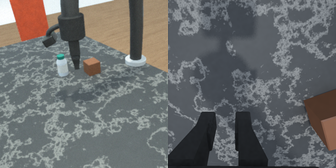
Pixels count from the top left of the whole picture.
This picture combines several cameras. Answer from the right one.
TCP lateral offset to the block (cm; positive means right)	+11.8
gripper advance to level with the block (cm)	5.5
